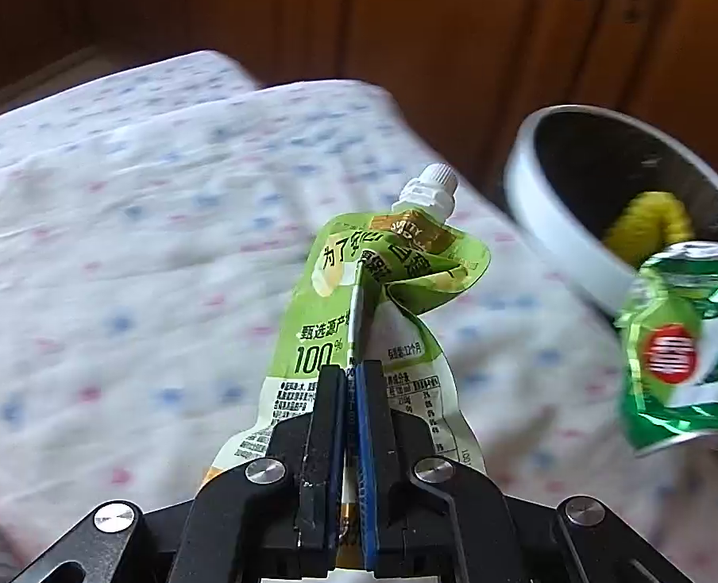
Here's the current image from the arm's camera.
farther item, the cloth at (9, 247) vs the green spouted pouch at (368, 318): The cloth.
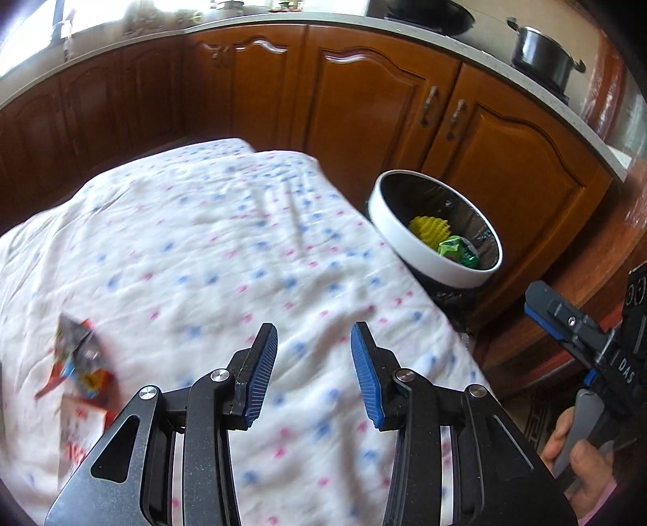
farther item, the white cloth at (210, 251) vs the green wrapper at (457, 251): The green wrapper.
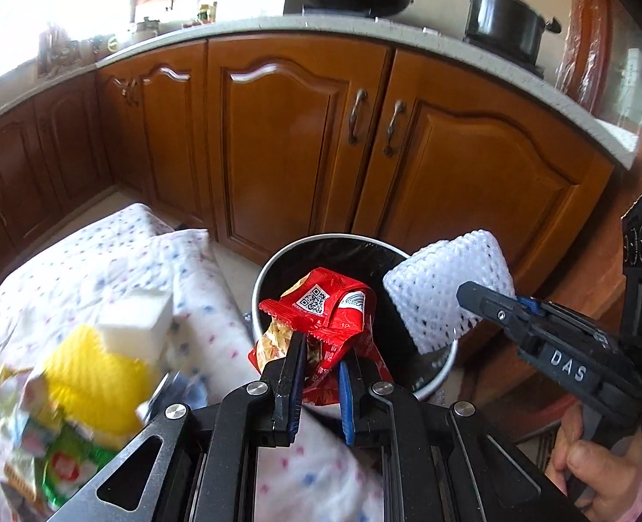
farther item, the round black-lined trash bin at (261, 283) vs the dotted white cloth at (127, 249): The dotted white cloth.
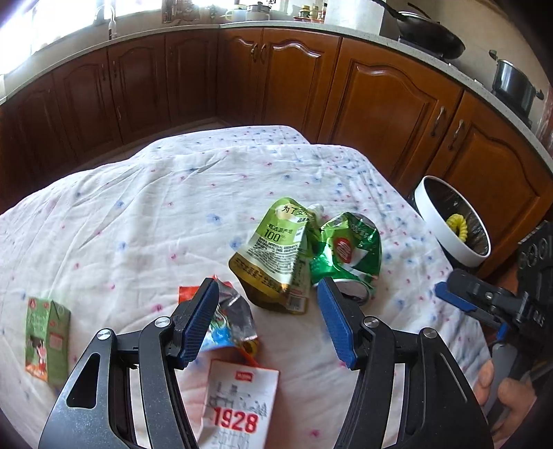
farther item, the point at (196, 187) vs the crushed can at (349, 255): The point at (196, 187).
